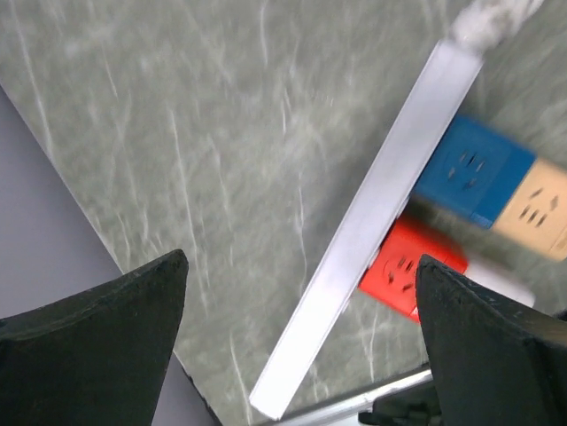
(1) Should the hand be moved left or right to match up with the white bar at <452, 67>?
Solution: For the white bar at <452, 67>, it's right.
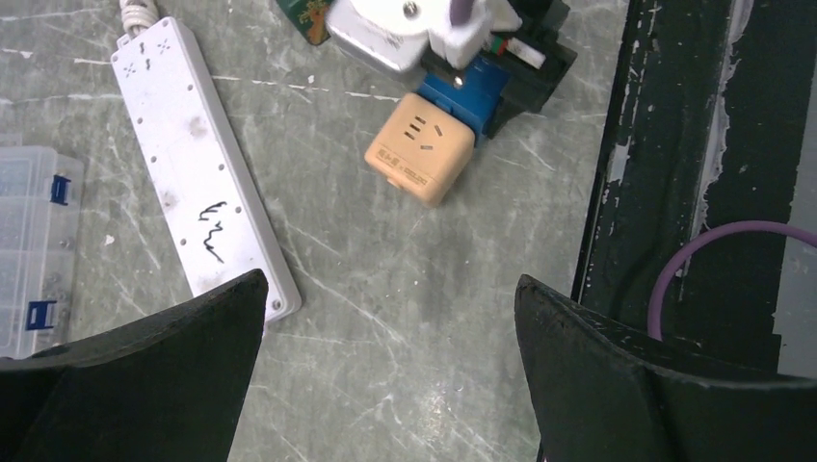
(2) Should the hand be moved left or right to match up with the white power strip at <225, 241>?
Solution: For the white power strip at <225, 241>, it's left.
